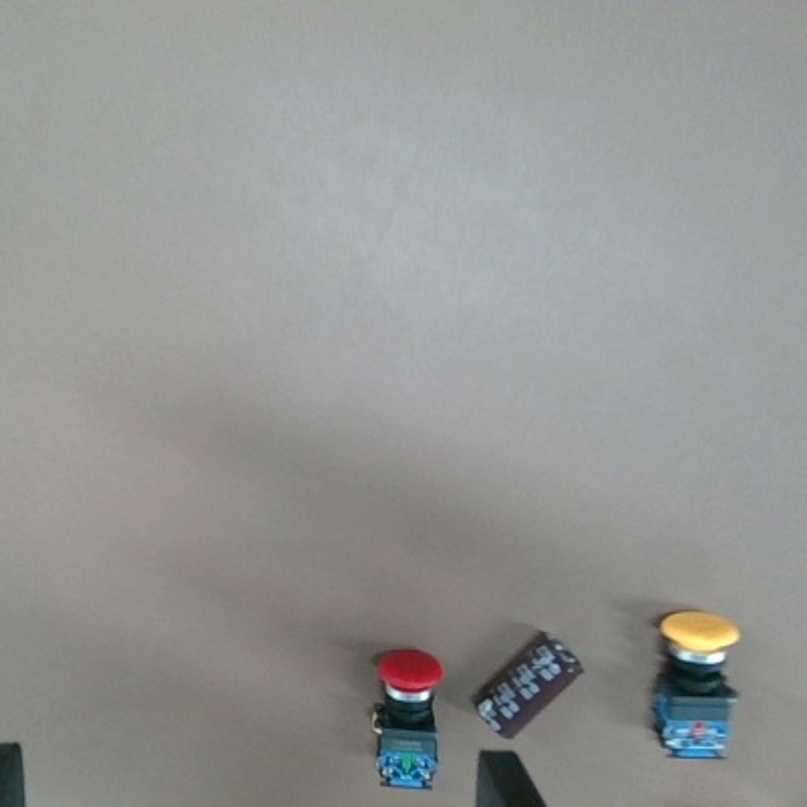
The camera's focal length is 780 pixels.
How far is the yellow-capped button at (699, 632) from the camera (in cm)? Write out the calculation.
True span ≈ 4.0 cm
Edges: (663, 632), (739, 632)
Span in the image = 739 - 663 = 76 px
Depth = focal length · true span / span in the image = 780 · 4.0 / 76 = 41.1 cm
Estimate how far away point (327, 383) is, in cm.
45.7
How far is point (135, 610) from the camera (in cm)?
50.1
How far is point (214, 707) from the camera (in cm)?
50.7
